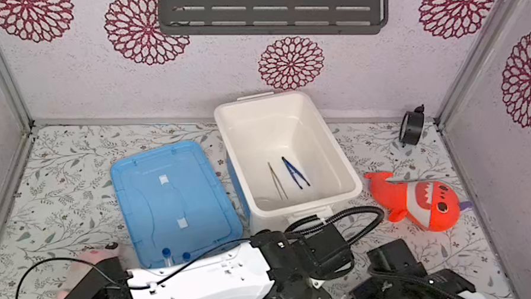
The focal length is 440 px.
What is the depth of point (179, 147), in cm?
119.1
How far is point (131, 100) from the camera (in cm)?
122.9
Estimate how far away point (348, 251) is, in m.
0.630
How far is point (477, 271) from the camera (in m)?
0.955
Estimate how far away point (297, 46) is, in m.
1.115
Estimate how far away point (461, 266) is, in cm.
96.5
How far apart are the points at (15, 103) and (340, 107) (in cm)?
90.4
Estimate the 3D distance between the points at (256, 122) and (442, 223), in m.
0.474
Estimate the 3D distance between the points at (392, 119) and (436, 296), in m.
0.753
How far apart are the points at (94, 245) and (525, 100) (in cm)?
100.9
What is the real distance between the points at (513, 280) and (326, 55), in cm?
67.8
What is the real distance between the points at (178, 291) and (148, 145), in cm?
73.6
